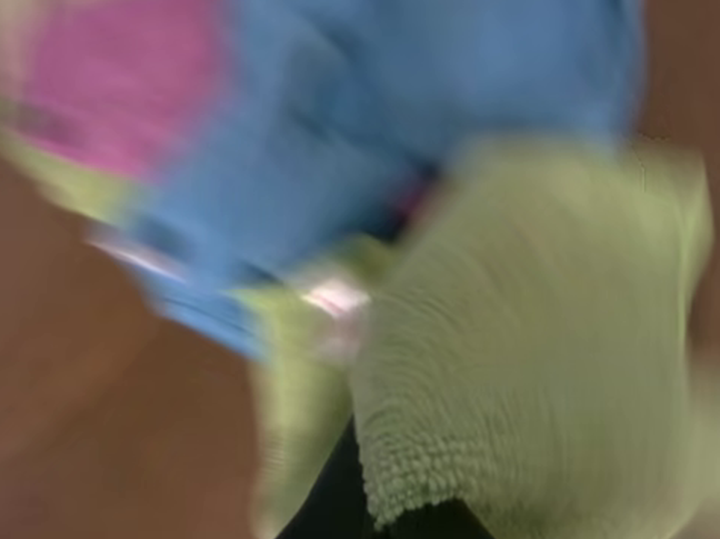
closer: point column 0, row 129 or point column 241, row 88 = point column 241, row 88
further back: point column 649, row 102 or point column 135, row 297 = point column 135, row 297
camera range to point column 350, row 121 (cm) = 21.5
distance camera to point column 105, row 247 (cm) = 28.0
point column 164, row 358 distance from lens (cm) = 25.8
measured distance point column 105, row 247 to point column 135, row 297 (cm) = 3.7
